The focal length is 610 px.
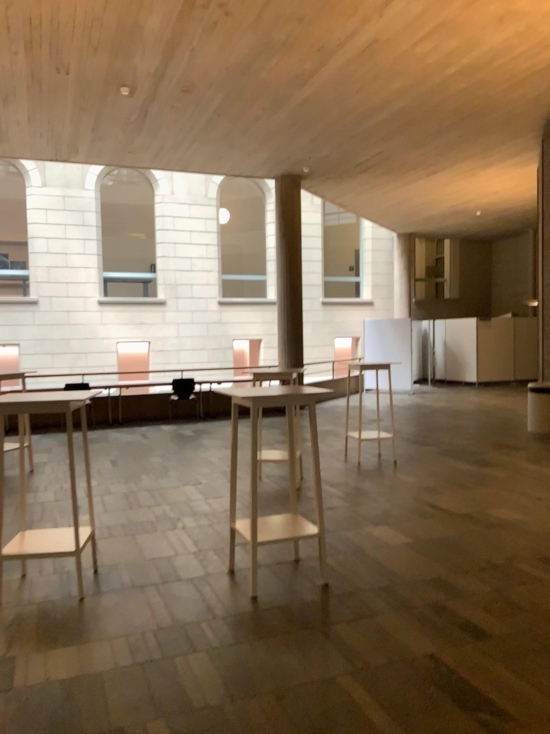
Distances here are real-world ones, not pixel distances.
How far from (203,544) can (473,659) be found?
213 centimetres

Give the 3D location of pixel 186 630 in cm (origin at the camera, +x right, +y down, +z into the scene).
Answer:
(-46, 136, 312)

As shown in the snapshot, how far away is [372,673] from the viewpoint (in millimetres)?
2691

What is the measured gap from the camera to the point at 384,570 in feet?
12.7

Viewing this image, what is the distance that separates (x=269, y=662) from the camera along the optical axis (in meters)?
2.80

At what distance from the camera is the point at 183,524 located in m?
4.84

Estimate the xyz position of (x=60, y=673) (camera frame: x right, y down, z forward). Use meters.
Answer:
(-0.97, 1.39, 2.74)

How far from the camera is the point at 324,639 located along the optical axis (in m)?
3.00

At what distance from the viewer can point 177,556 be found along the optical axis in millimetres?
4176

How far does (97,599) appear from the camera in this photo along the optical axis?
351 cm

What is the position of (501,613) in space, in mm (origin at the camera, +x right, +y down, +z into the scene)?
(1215, 1341, 3285)

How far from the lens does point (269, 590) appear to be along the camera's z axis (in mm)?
3580

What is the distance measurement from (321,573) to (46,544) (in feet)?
5.51

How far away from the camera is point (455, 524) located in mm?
4734
